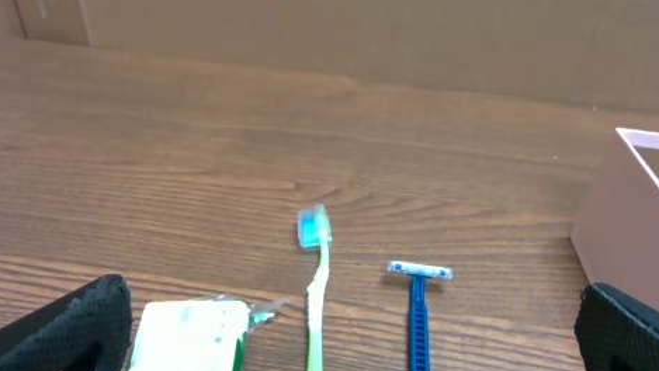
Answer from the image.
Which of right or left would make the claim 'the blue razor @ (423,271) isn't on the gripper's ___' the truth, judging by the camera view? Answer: left
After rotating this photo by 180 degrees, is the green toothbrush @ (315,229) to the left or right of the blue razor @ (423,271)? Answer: right
